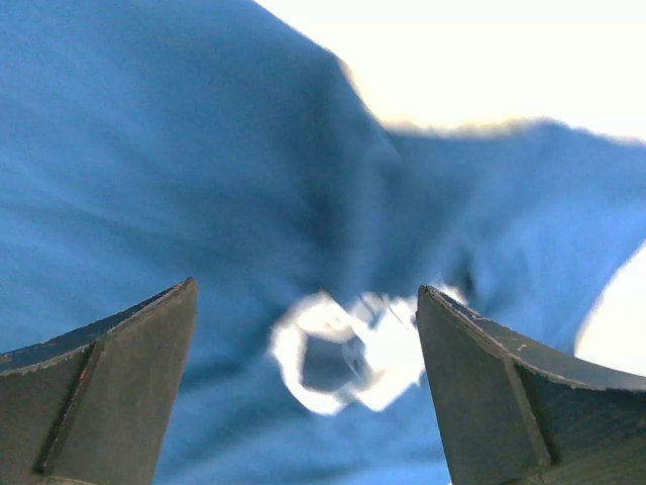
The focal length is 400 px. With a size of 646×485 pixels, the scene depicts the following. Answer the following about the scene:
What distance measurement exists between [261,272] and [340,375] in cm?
10.4

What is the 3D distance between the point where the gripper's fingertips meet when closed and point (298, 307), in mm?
85

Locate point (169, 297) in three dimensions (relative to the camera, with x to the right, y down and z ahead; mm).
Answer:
(-48, 17, 125)

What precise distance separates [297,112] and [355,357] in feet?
0.542

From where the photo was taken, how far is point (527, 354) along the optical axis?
83mm

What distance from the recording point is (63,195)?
0.164 metres

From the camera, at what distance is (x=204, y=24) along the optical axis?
0.515 ft

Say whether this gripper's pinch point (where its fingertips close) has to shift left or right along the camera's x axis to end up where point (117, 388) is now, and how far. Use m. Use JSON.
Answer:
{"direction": "left", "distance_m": 0.042}

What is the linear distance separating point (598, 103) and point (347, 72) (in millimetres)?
181

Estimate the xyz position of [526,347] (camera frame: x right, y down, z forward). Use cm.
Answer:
(4.6, 2.3, 8.7)

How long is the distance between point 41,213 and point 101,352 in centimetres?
11.1

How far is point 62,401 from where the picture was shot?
73 millimetres

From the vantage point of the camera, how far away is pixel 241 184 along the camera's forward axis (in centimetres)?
19.0

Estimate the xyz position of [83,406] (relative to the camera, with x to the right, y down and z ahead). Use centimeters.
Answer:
(-4.8, 3.3, 7.9)

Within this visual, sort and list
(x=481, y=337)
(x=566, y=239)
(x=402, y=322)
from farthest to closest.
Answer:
1. (x=566, y=239)
2. (x=402, y=322)
3. (x=481, y=337)

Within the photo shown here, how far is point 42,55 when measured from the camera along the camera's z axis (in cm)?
14.3

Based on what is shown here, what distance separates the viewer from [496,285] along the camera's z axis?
0.293m

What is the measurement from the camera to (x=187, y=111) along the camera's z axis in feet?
0.551

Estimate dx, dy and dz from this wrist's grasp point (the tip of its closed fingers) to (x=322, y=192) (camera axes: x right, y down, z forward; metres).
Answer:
(0.006, -0.045, 0.056)

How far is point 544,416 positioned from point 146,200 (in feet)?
0.554

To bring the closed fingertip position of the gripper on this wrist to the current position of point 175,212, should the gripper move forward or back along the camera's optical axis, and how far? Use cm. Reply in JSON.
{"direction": "forward", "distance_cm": 3.5}

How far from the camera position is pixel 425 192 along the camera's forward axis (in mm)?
232

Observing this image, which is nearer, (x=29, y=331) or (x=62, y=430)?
(x=62, y=430)

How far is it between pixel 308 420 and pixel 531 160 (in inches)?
9.13

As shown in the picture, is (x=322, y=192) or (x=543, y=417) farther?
(x=322, y=192)

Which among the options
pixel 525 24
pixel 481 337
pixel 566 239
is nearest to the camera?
pixel 481 337

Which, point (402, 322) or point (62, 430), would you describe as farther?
point (402, 322)
